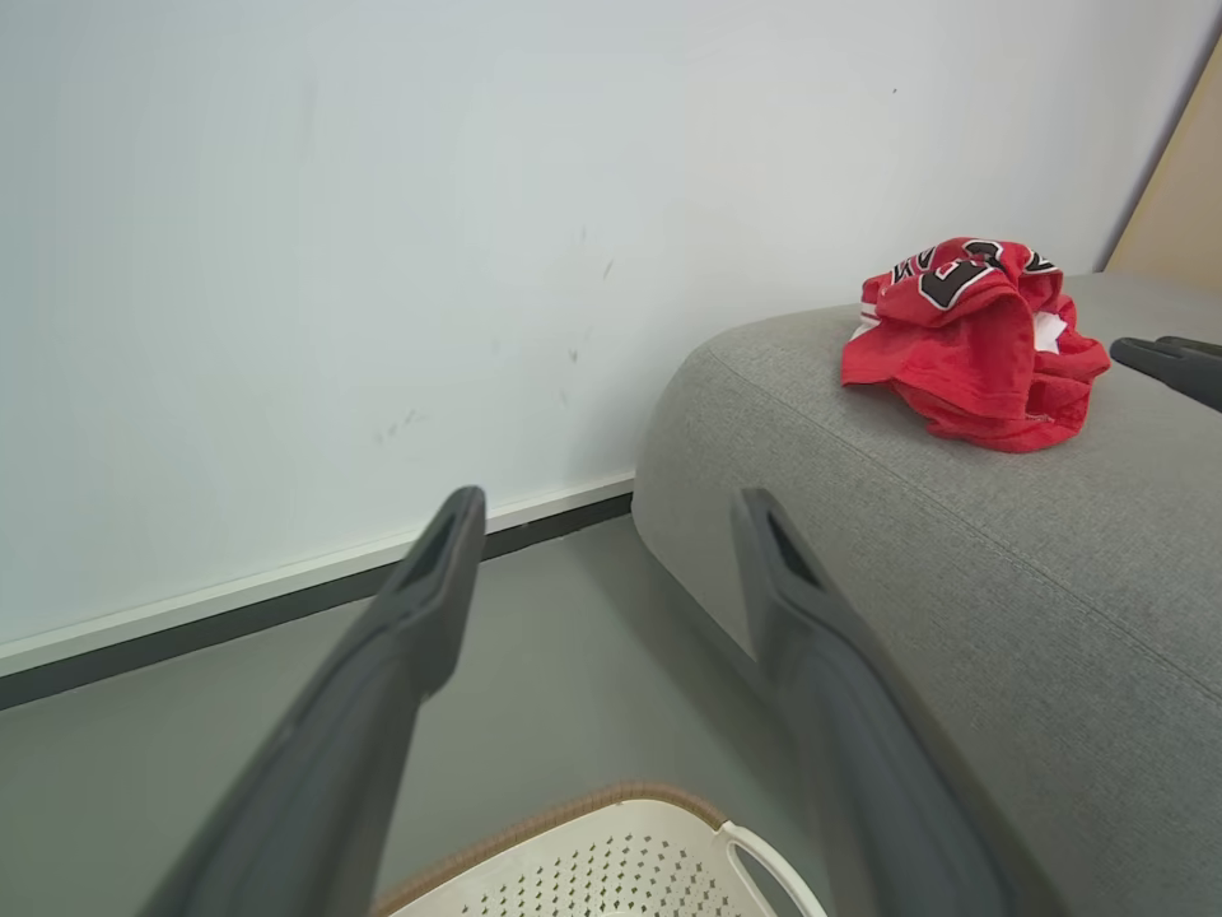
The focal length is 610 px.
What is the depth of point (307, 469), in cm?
55.7
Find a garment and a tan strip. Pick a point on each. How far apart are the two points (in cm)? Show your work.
Garment: at (968, 339), depth ≈ 42.1 cm
Tan strip: at (629, 791), depth ≈ 40.6 cm
Difference across the image ≈ 38.6 cm
Depth difference = 42.1 − 40.6 = 1.5 cm
Straight-line distance = √(difference across the image² + depth difference²) = √(38.6² + 1.5²) = 38.6 cm
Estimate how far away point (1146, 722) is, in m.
0.32
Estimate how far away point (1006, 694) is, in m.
0.37
